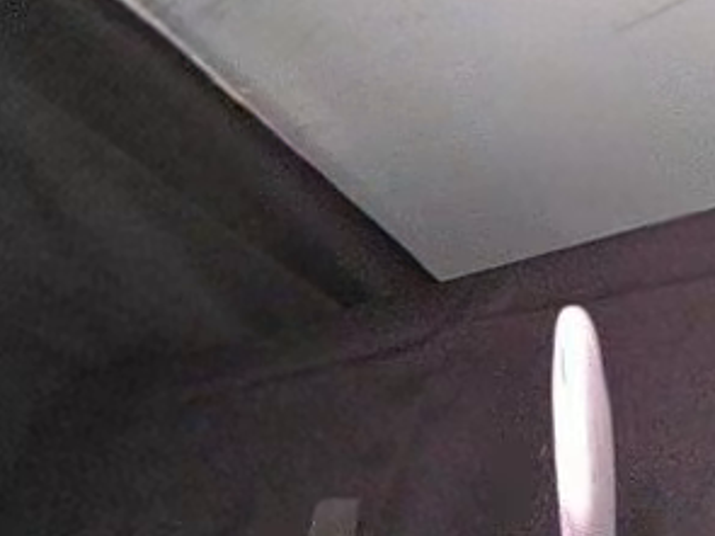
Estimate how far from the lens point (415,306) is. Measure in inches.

Point (415,306) sits about 22.8 in away.

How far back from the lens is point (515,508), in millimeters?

Approximately 415 mm.

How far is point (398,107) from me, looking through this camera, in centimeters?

Estimated at 93.2 cm.

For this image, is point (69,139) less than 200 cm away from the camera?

yes

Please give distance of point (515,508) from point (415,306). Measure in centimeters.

That's roughly 18.5 cm.

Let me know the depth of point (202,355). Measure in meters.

It's 0.793 m away.

